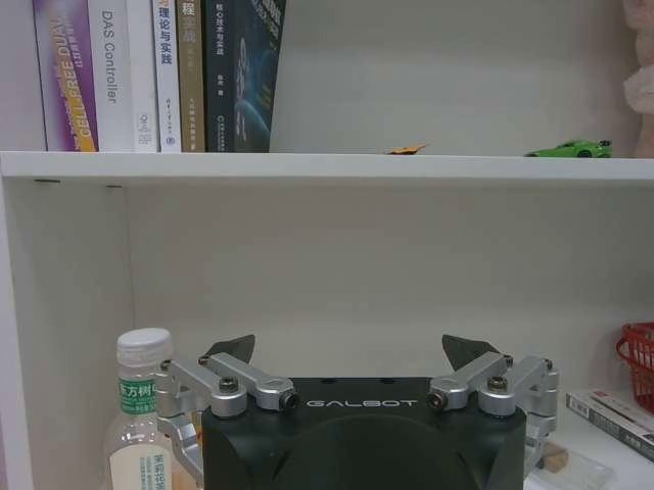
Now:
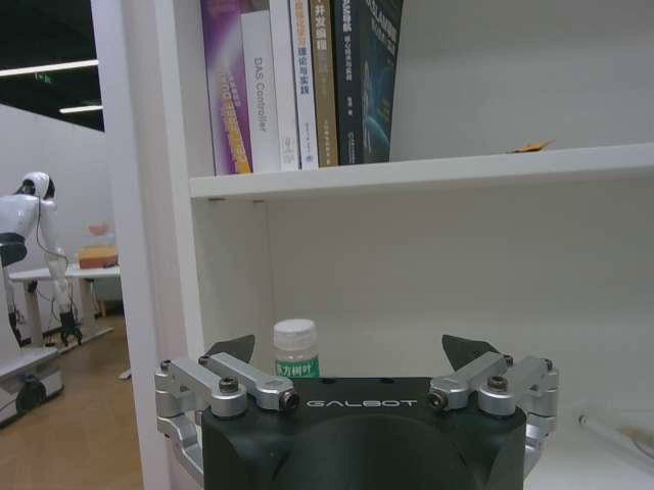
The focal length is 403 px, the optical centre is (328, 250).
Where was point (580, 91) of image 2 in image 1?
[452, 102]
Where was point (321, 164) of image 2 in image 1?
[184, 149]
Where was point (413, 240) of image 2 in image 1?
[292, 237]
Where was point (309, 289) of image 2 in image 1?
[176, 288]
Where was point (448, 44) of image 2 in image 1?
[333, 36]
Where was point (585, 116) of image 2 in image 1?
[455, 126]
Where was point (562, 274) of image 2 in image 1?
[431, 274]
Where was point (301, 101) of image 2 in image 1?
[162, 72]
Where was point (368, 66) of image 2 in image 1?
[245, 45]
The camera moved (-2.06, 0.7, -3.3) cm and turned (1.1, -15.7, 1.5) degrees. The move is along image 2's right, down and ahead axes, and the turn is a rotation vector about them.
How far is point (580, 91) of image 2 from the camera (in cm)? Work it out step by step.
In image 1: (452, 102)
Lens distortion: small
Without the rotation = (452, 102) rotated by (-1.1, 15.7, -1.5) degrees = (582, 86)
Parallax in y = 86 - 91 = -5 px, too small to triangulate
Depth by eye ≈ 53.1 cm
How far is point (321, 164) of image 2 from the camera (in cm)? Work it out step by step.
In image 1: (184, 149)
Lens distortion: small
Without the rotation = (184, 149) rotated by (-1.1, 15.7, -1.5) degrees = (298, 165)
Parallax in x = 298 - 321 = -23 px
Pixels from centre = 298 - 328 = -30 px
Depth = (focal length × move right - pixels from centre × move ahead) / parallax = (403 × (-2.06) - (-30) × (-3.3)) / (-23) = (-830.18 - 99) / (-23) = -929.18 / (-23) = 40.4 cm
